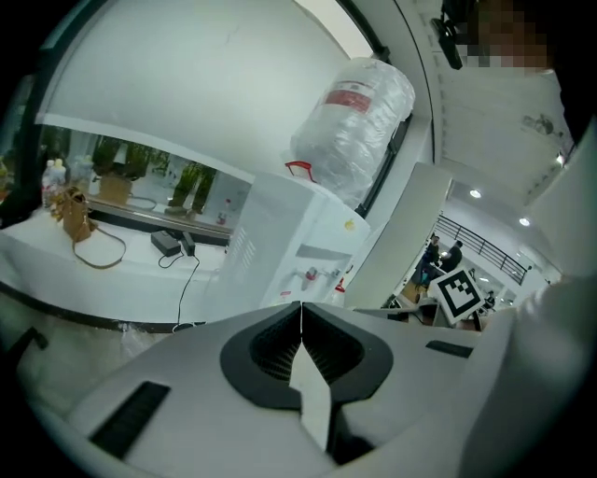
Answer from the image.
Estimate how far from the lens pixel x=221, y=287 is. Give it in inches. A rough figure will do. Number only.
18
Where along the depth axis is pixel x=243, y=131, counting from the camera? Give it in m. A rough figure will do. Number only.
0.62
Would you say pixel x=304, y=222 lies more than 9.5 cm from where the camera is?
Yes.
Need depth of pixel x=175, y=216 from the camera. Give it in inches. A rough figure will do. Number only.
27
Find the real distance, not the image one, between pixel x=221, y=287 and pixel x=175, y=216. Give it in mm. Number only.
590
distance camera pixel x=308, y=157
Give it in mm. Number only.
328
